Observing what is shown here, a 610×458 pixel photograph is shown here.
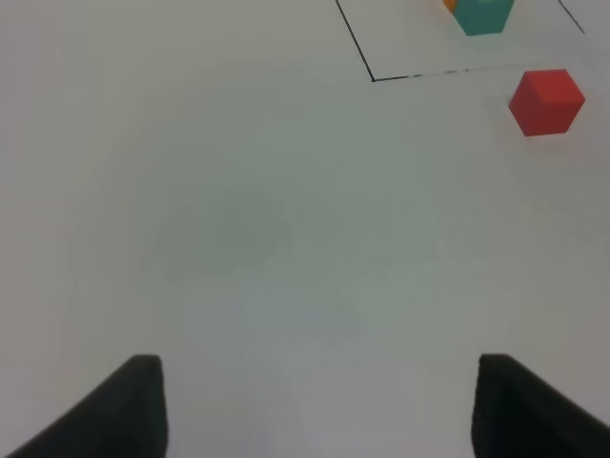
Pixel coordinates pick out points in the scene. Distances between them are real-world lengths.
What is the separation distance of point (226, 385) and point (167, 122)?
0.237 meters

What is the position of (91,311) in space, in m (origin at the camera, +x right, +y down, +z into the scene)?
(-0.140, 0.051, 0.373)

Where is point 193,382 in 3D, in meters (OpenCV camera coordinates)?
(-0.070, 0.090, 0.350)

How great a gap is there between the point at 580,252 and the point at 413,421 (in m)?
0.187

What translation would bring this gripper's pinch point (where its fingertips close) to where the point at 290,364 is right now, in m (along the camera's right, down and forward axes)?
(-0.016, 0.052, 0.237)

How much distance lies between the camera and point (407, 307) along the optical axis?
39.0 centimetres

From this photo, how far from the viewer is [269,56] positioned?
0.542m

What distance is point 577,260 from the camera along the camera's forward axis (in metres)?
0.422

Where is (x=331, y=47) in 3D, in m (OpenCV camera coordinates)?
(0.020, -0.177, 0.556)

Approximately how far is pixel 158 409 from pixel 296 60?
18.45 inches

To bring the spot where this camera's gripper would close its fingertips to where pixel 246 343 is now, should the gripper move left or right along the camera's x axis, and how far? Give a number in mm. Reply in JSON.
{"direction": "left", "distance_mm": 44}

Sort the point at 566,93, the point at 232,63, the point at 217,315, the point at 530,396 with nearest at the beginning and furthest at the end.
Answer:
the point at 530,396
the point at 217,315
the point at 566,93
the point at 232,63

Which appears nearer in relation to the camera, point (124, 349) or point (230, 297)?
point (124, 349)

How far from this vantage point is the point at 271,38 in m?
0.559

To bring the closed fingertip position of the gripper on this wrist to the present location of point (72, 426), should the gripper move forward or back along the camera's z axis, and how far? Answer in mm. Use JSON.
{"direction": "back", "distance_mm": 34}

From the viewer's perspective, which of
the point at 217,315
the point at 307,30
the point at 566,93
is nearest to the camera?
the point at 217,315

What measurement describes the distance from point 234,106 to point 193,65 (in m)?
0.067

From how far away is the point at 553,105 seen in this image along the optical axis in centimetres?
47.0

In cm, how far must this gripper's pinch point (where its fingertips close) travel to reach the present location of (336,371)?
24.3

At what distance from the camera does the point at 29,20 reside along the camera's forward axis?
555 mm

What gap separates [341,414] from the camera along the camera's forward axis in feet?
1.127

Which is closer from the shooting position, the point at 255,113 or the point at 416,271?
the point at 416,271

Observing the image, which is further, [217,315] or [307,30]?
[307,30]

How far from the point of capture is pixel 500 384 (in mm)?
108

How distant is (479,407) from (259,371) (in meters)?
0.251

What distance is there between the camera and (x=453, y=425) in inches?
13.55

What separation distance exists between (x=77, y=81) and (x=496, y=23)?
395 millimetres
